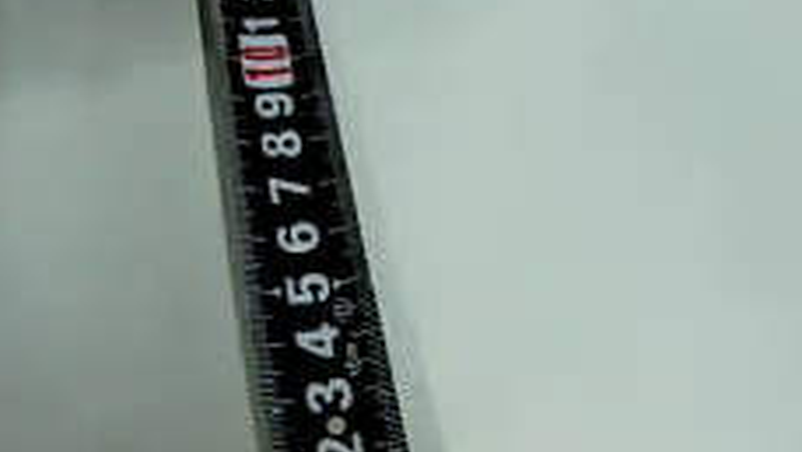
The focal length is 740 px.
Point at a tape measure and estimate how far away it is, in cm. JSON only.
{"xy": [330, 418], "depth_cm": 11.2}
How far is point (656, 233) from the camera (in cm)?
13.9
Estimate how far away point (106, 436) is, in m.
0.131
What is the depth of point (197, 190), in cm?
15.1
